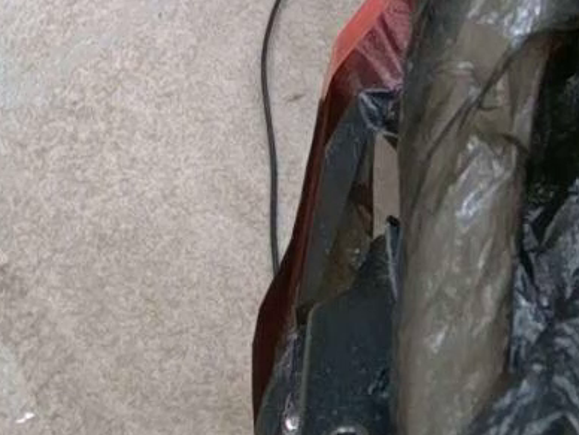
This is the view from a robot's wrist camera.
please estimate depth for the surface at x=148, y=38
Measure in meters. 0.734 m
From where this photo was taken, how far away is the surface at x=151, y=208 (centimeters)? 59.8 cm
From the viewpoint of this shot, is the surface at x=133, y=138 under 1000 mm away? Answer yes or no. Yes
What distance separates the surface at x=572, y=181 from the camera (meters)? 0.120 m
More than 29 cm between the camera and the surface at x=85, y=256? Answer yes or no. Yes
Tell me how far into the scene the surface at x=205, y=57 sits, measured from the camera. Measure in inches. 27.7 in
